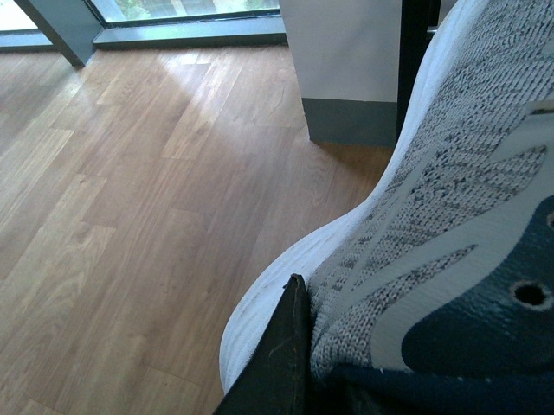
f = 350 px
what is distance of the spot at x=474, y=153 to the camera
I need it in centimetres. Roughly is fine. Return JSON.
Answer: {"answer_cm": 7}
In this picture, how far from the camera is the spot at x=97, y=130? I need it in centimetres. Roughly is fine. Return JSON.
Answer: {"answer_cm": 102}
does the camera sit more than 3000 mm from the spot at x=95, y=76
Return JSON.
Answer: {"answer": false}
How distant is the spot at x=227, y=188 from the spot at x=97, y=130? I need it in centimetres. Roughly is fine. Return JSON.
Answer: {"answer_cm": 54}
